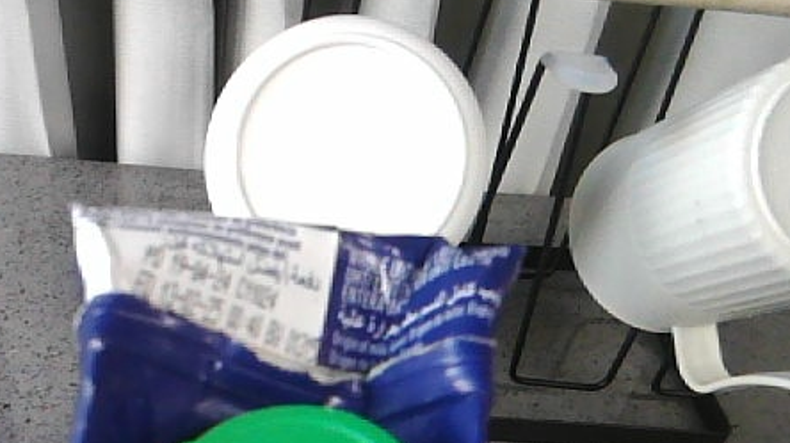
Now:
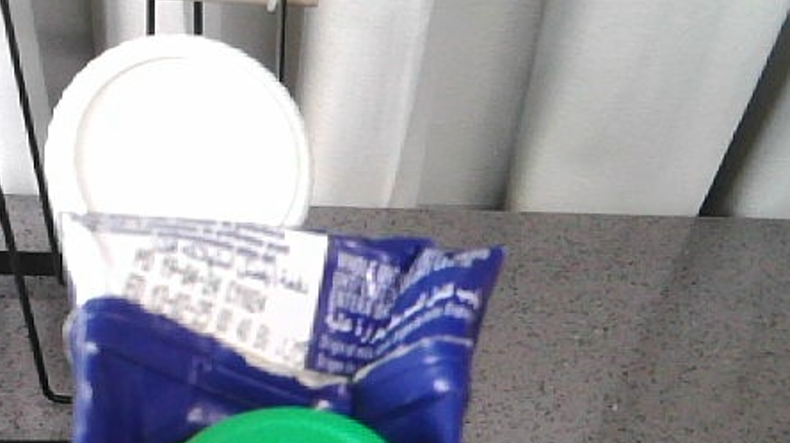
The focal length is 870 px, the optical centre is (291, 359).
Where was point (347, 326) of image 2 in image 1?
moved
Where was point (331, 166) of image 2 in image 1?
hidden
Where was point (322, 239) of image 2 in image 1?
moved
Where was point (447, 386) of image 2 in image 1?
moved
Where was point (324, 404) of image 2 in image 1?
moved
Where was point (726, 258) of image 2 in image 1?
out of view
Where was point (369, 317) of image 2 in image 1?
moved
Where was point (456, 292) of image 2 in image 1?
moved
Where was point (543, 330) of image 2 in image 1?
out of view
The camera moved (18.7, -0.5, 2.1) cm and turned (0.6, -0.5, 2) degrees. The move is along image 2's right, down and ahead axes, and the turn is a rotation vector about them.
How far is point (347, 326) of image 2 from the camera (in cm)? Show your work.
Same point in image 1: it moved, so can't triangulate
Estimated depth ≈ 10.0 cm
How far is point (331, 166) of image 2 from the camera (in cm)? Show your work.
Same point in image 1: hidden, so can't triangulate
Estimated depth ≈ 48.5 cm
